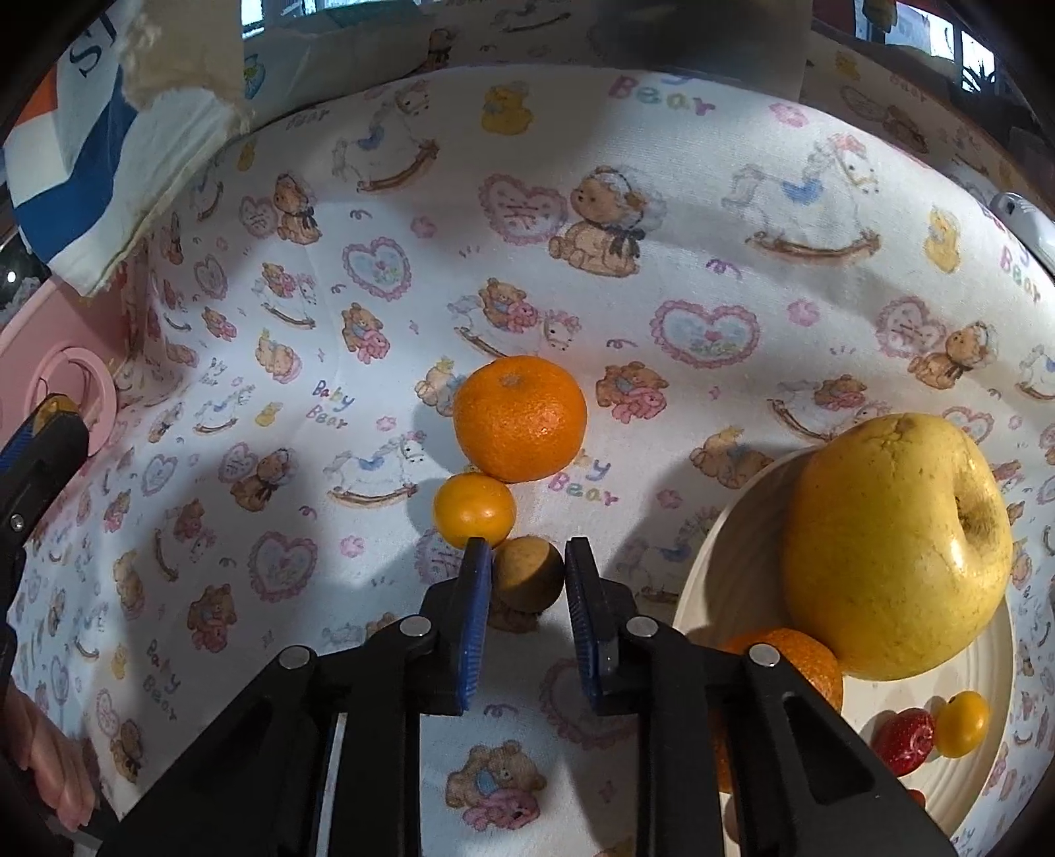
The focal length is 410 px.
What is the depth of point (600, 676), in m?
0.070
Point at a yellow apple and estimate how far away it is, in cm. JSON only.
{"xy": [858, 566], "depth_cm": 7.4}
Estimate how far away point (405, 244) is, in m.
0.137
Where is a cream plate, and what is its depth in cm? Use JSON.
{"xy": [730, 593], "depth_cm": 11.8}
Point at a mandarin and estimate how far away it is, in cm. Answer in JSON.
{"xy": [518, 414], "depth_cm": 13.7}
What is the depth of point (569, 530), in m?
0.149
